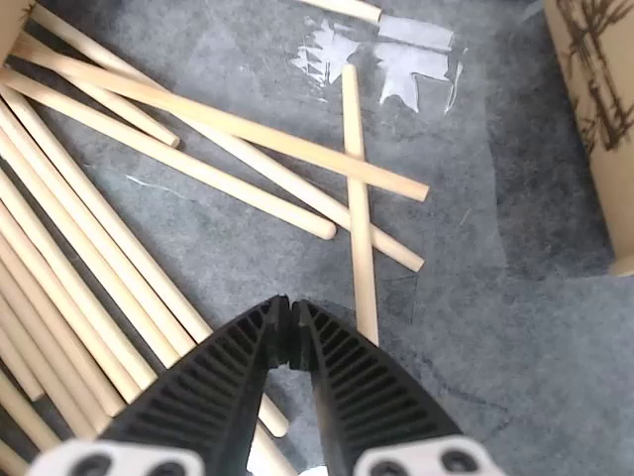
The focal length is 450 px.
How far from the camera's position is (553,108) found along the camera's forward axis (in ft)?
0.431

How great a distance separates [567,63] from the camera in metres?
0.124

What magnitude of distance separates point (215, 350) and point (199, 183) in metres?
0.061

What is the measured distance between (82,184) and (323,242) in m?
0.080

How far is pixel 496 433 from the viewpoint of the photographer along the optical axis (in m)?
0.125

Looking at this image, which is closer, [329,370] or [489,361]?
[329,370]

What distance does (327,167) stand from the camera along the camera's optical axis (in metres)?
0.129

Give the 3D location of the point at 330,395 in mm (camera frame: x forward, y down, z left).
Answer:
(93, 33, -4)

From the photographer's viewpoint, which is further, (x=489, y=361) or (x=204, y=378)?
(x=489, y=361)

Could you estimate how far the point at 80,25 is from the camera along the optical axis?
159mm

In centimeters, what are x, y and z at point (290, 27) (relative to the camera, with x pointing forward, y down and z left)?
(14.6, -6.7, 0.7)

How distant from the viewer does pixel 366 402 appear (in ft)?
0.297

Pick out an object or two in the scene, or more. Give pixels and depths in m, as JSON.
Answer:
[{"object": "wrapper", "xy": [396, 59], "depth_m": 0.140}, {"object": "lone chopstick", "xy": [359, 228], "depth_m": 0.128}]

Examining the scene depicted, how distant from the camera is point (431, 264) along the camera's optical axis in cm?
13.2

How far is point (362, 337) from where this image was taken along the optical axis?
11.1 cm

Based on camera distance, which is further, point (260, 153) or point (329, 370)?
point (260, 153)

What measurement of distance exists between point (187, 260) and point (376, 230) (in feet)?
0.200

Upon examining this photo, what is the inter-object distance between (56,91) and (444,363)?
0.148 metres
